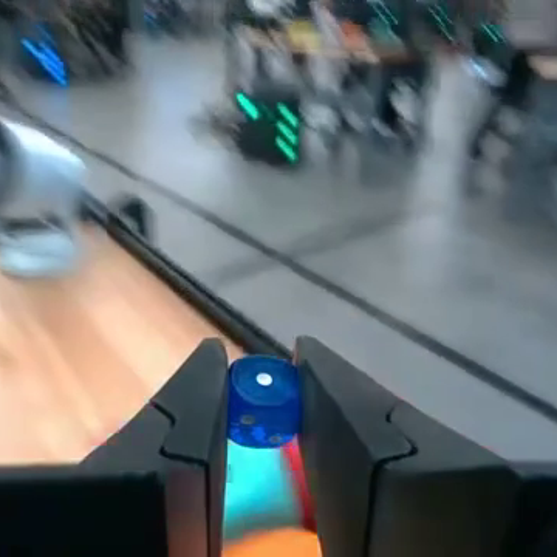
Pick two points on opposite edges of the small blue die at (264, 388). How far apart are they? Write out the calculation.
Actual size: about 1.7 cm
Edge pixels: (264, 356), (264, 447)
Apparent size = 447 - 356 = 91 px
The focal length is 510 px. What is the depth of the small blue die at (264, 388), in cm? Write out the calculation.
Depth = focal length * actual size / apparent size = 510 * 1.7 / 91 = 9.5 cm
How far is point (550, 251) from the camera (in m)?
2.36
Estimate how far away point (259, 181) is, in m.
3.25
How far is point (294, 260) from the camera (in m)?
2.34
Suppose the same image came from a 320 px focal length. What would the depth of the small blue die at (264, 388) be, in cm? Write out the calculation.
Depth = focal length * actual size / apparent size = 320 * 1.7 / 91 = 6.0 cm
